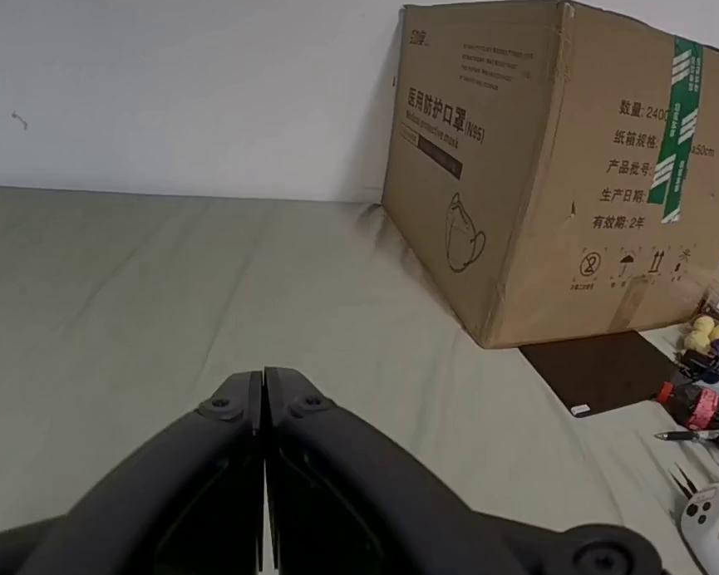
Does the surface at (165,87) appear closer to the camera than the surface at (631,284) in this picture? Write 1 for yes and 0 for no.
0
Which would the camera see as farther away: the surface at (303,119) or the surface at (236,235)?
The surface at (303,119)
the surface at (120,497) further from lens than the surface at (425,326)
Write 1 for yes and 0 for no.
0
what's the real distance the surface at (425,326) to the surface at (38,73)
1.004 m
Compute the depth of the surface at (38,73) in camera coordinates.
0.836 m
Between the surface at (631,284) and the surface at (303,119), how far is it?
0.792 m
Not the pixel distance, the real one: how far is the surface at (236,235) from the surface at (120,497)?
0.893 m
